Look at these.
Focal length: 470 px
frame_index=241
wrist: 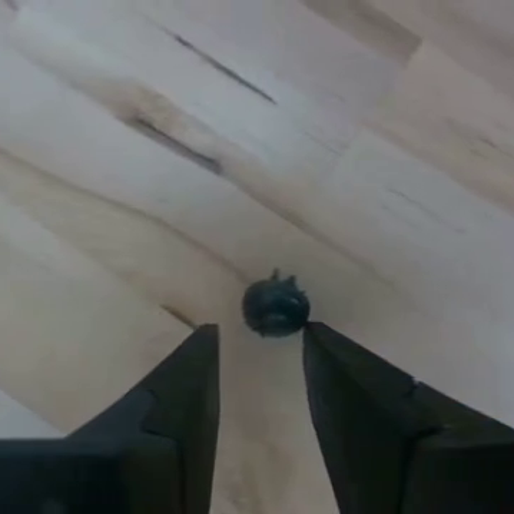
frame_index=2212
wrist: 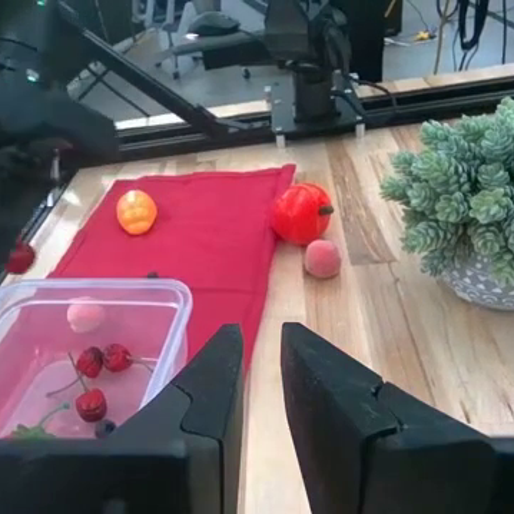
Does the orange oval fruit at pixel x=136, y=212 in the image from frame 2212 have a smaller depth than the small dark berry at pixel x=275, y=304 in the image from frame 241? No.
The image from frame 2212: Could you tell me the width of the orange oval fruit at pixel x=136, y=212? 45 mm.
